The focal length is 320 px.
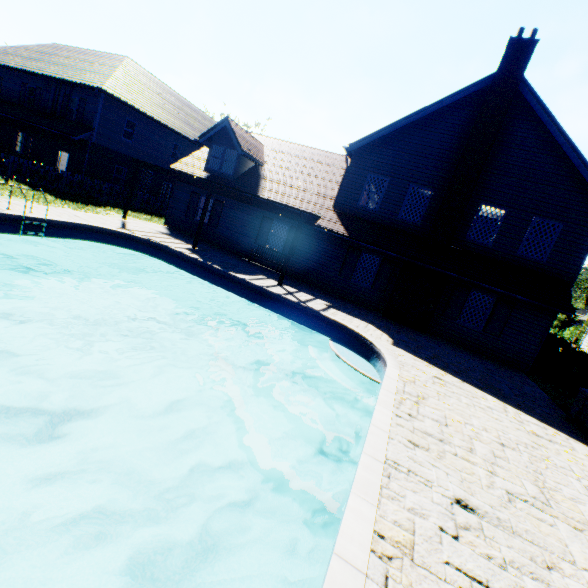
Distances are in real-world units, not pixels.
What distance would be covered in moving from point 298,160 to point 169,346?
1446 cm

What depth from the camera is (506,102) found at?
1261 centimetres

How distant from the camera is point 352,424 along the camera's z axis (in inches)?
306

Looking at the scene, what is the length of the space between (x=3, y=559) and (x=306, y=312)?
8956 mm

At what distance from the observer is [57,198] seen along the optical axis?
52.5 feet

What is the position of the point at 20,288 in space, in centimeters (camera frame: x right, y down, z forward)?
(-956, -20, 1095)

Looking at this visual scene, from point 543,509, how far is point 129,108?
29.1m

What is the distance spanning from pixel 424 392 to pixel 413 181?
414 inches

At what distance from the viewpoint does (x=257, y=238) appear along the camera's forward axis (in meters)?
17.5

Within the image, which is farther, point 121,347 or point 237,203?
point 237,203

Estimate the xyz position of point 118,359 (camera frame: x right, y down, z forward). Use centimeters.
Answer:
(-497, 184, 898)

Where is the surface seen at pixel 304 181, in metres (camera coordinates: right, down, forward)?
(0.58, -6.47, 18.19)

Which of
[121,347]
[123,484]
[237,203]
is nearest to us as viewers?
[123,484]

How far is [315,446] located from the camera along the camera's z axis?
720cm

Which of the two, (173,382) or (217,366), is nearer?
(173,382)

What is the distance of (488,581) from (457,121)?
15574mm

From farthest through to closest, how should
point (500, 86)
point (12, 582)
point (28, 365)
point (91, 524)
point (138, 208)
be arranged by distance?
1. point (138, 208)
2. point (500, 86)
3. point (28, 365)
4. point (91, 524)
5. point (12, 582)

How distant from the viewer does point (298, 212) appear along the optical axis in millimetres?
16134

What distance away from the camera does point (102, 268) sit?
13432 millimetres

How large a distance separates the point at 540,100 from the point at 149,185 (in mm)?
26389

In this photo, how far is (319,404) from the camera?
27.1 feet

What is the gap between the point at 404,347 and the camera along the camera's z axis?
1084 cm
